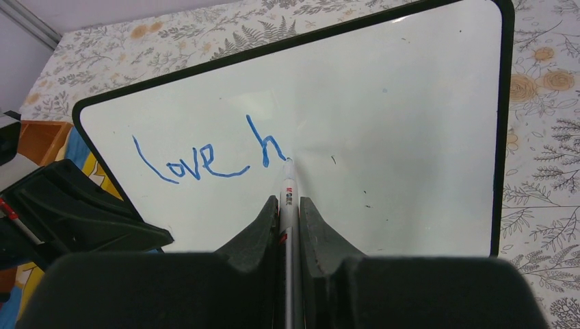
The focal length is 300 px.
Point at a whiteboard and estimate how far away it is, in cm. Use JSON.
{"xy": [371, 101], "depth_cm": 18.5}
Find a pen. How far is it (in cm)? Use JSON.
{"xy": [288, 312], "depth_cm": 9.2}
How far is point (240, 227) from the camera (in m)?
0.26
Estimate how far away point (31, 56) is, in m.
0.66
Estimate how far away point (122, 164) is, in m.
0.24
